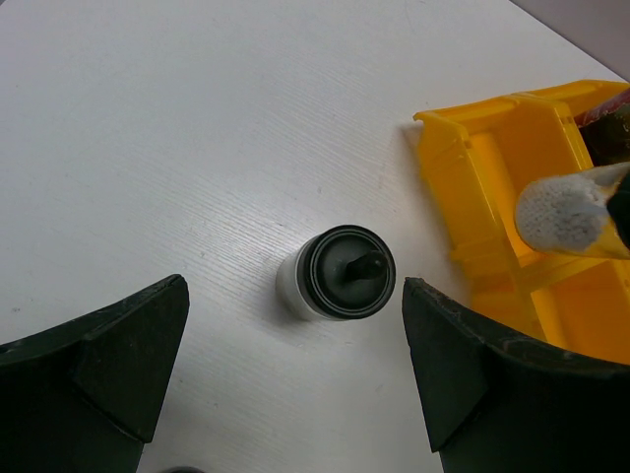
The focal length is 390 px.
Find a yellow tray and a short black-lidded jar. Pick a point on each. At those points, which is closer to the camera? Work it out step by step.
Yellow tray: at (565, 317), depth: about 40.2 cm
Short black-lidded jar: at (340, 278), depth: about 24.2 cm
Comparison: 24.2 < 40.2
Answer: short black-lidded jar
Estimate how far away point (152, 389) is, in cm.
11.7
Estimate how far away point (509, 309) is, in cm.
33.0
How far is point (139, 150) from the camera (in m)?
0.335
